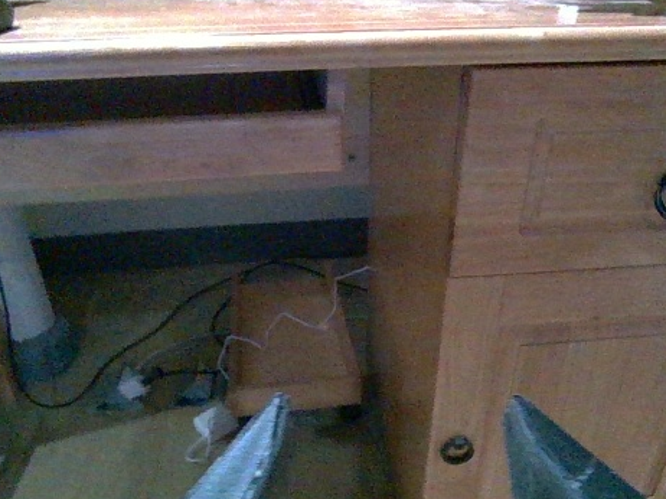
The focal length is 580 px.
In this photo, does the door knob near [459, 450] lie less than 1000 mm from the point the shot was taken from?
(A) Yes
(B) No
A
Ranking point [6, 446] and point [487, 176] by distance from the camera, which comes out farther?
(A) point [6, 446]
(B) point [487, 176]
A
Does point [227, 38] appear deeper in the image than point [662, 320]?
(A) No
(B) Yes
A
